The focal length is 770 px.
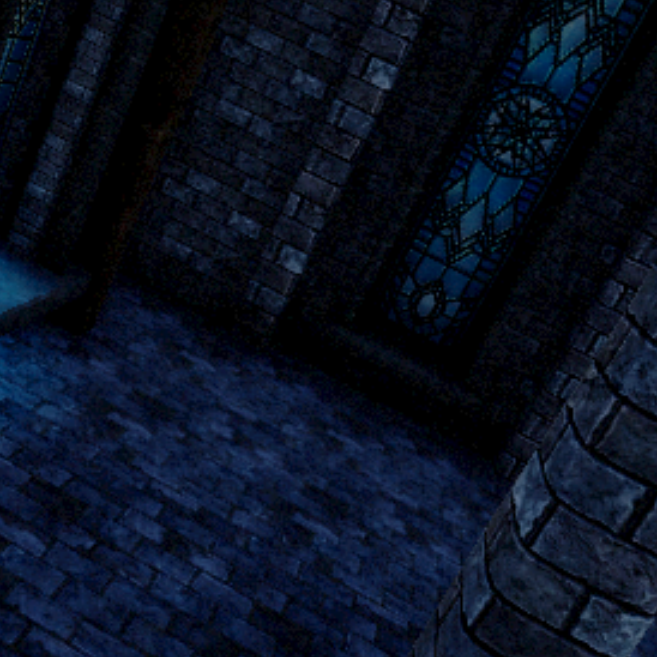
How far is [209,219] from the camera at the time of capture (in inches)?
299

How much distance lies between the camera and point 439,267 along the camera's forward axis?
7816 millimetres

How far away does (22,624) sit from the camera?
3635mm

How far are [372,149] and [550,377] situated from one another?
275 centimetres

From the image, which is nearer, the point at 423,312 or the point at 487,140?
the point at 487,140

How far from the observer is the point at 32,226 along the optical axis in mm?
5429

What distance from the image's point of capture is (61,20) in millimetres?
4970

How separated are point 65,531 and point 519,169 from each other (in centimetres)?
528

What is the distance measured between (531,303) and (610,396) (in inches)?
199

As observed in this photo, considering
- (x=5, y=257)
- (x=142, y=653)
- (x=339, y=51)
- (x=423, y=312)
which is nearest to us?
(x=142, y=653)

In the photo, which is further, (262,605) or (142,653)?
(262,605)

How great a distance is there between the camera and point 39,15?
4.87 meters

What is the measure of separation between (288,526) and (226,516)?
1.56ft

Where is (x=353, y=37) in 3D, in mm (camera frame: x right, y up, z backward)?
(217, 2697, -6907)

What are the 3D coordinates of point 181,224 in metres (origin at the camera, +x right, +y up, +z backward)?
(-1.52, 1.08, -7.66)

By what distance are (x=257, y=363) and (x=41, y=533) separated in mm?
3506

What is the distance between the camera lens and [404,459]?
7123mm

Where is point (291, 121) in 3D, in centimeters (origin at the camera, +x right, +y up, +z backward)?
(-37, 200, -720)

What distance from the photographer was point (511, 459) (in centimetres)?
771

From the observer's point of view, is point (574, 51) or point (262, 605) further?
point (574, 51)

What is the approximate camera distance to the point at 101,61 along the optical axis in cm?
504

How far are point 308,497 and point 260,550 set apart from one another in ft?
2.88

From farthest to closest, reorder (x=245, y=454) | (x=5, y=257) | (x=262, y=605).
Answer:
(x=245, y=454) → (x=5, y=257) → (x=262, y=605)
